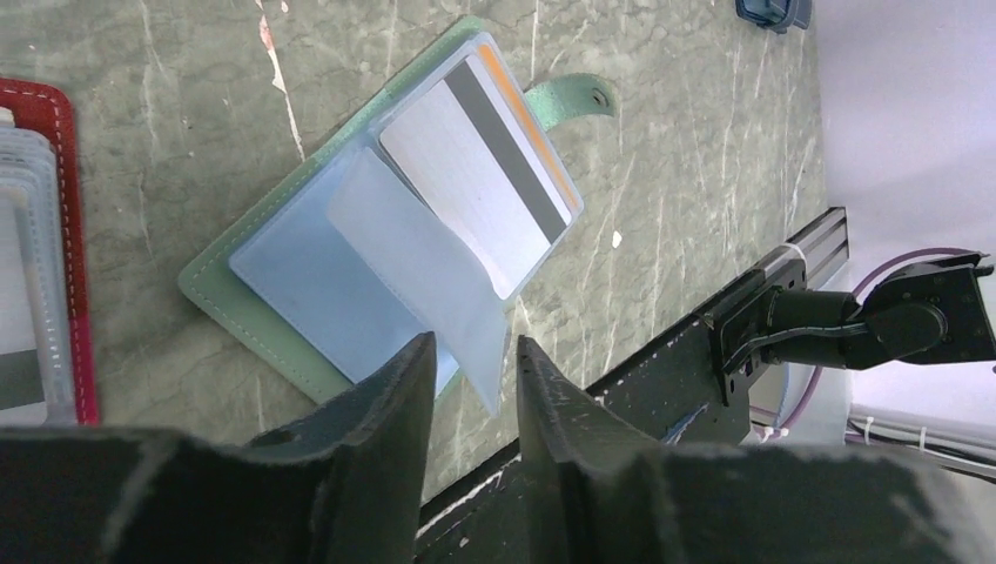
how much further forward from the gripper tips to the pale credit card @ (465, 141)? about 8.7 cm
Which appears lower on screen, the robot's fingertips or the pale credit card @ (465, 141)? the robot's fingertips
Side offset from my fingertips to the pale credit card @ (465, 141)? left: 0.7 cm
